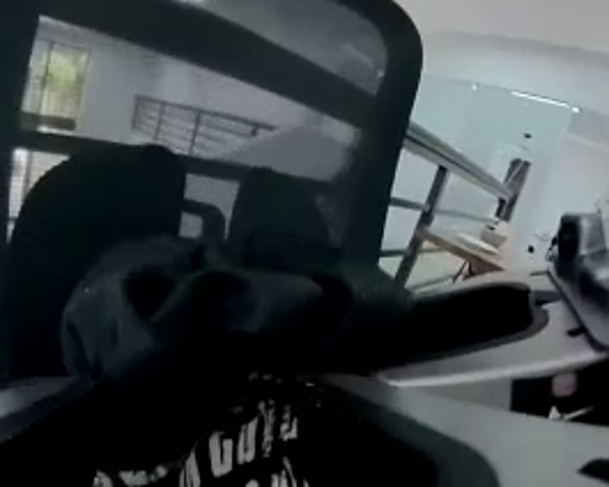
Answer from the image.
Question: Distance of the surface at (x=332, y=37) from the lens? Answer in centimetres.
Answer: 36.1 centimetres

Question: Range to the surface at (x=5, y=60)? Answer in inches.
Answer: 6.8 inches

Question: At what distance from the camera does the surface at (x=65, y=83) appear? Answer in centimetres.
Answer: 20.2 centimetres

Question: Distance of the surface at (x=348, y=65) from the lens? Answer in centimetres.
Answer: 38.4 centimetres

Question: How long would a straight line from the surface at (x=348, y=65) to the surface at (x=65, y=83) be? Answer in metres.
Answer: 0.308 metres

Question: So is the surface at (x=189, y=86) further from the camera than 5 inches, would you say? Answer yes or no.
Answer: yes

